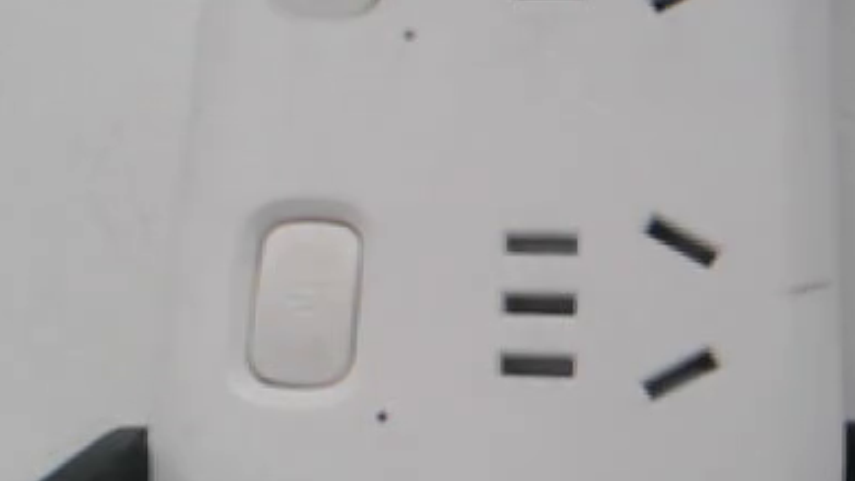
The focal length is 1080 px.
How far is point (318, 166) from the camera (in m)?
0.115
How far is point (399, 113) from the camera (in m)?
0.115
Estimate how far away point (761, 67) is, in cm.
11.3
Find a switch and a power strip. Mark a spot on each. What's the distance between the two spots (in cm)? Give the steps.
Switch: pixel (309, 263), depth ≈ 11.2 cm
Power strip: pixel (501, 380), depth ≈ 10.5 cm
Difference across the image ≈ 2.3 cm
Depth difference = 11.2 − 10.5 = 0.7 cm
Straight-line distance = √(difference across the image² + depth difference²) = √(2.3² + 0.7²) = 2.4 cm
